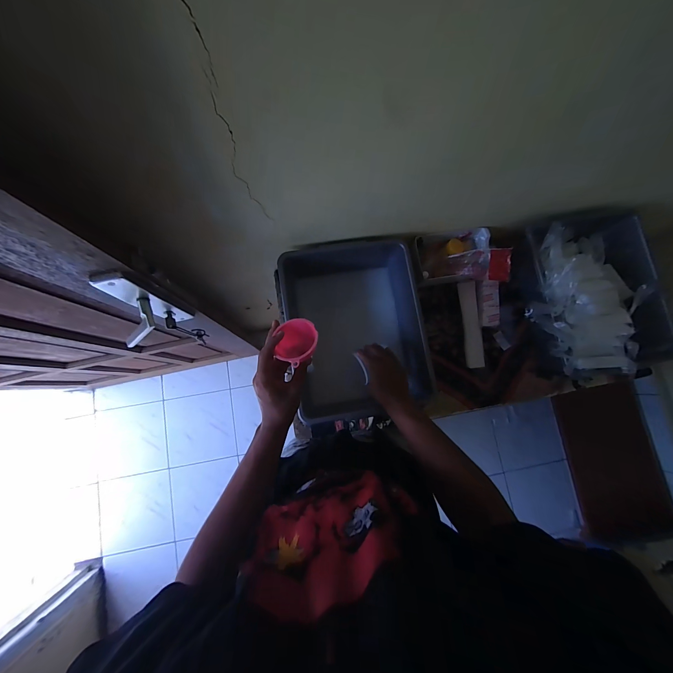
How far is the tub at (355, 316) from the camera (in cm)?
69.9
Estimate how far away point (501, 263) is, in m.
0.660
